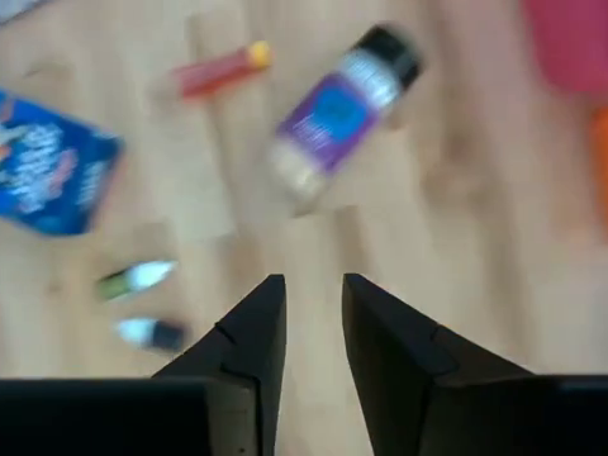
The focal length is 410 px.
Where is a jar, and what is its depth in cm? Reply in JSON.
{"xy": [342, 112], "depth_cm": 23.9}
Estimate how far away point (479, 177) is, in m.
0.28
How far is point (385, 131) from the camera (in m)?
0.28
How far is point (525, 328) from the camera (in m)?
0.28
